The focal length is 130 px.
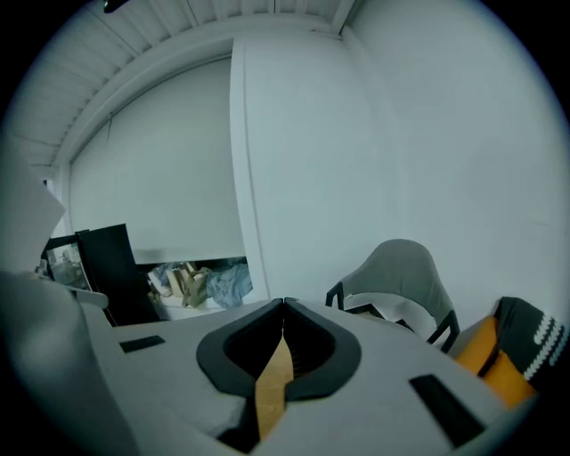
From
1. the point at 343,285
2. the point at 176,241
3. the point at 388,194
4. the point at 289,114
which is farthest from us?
the point at 176,241

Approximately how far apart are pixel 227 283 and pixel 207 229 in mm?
462

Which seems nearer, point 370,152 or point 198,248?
point 370,152

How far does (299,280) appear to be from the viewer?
91.2cm

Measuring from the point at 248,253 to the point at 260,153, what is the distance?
25.52 inches

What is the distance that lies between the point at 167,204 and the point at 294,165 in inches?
43.89

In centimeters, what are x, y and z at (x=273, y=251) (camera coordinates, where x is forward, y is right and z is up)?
(87.7, -8.9, -14.5)

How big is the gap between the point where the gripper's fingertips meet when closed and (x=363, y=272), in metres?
0.663

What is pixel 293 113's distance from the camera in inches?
29.31

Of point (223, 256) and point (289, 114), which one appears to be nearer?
point (289, 114)

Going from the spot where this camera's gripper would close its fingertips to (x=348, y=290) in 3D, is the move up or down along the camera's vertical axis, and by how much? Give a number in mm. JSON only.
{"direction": "down", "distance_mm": 262}

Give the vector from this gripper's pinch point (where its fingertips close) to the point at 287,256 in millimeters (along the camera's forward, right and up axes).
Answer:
(780, 6, -130)

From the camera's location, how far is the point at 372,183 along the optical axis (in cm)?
83.0

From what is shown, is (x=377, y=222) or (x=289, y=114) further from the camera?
(x=377, y=222)

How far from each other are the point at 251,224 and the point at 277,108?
820mm

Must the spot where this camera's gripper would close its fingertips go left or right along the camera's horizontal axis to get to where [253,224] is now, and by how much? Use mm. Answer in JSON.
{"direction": "left", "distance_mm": 208}

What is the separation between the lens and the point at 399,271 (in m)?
0.525

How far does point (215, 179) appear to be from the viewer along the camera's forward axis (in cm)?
95.4

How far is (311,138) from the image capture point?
2.547ft

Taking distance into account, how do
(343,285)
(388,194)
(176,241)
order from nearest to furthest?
(343,285), (388,194), (176,241)

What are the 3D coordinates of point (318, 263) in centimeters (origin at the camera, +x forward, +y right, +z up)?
(90.3, 21.5, -23.2)

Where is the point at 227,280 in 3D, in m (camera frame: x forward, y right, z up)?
(0.970, -0.470, -0.397)

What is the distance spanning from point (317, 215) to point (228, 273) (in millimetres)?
853

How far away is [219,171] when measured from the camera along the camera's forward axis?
0.948 m

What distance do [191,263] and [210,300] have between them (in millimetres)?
404

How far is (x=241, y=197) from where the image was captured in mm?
804

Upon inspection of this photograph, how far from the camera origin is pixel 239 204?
2.655 ft
